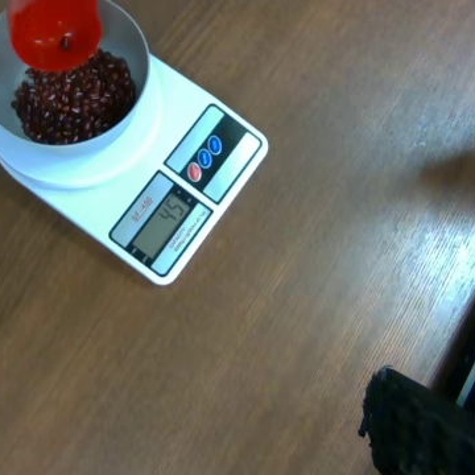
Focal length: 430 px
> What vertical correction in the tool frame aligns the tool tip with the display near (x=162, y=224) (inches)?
You'd move 2.7 in down.
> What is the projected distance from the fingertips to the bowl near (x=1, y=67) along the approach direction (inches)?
Looks like 10.6 in.
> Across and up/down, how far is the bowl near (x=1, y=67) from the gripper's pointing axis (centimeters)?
In the gripper frame, pointing the fingers straight at the bowl near (x=1, y=67) calls for a shift of 12.8 cm to the left and 4.7 cm up.
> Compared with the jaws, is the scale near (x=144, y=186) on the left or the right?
Looks like left.
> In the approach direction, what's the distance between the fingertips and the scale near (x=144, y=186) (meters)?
0.255 m.
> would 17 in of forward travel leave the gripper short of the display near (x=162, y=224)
no
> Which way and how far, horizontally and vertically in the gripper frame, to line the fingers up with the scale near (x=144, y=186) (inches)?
It's 0.9 in to the left and 1.6 in down.
